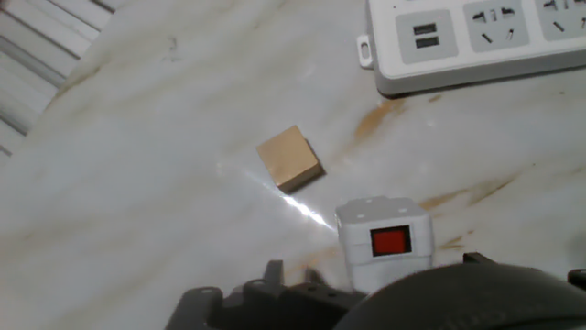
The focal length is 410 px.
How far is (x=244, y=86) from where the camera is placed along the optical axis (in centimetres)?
30.1

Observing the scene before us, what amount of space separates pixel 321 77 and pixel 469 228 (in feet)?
0.464

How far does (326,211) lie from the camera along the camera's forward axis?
10.92 inches

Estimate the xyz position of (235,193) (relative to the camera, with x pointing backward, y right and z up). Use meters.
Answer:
(-0.287, -0.044, -0.019)

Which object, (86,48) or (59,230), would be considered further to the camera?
(86,48)

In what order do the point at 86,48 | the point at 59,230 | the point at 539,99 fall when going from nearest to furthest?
the point at 539,99, the point at 59,230, the point at 86,48

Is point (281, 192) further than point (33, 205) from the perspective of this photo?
No

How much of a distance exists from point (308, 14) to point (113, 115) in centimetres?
16.3

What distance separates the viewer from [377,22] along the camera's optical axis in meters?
0.263

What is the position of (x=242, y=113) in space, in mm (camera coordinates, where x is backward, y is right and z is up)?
(-298, -41, 38)

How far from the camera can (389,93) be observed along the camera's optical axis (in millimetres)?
275

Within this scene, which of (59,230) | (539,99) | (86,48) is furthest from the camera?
(86,48)

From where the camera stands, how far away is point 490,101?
0.907 feet

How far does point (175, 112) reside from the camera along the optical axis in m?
0.304

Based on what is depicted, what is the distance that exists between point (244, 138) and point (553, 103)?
8.14 inches

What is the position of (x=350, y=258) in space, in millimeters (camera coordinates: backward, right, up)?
(-198, 25, -44)

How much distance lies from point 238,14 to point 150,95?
0.090m

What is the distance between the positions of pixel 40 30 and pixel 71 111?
0.257ft

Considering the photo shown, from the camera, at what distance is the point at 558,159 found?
26.4 centimetres

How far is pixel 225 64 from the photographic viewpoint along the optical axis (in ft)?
1.005

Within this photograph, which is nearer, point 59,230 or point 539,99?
point 539,99

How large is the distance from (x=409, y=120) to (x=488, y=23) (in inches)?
2.92

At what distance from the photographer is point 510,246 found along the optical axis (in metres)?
0.259
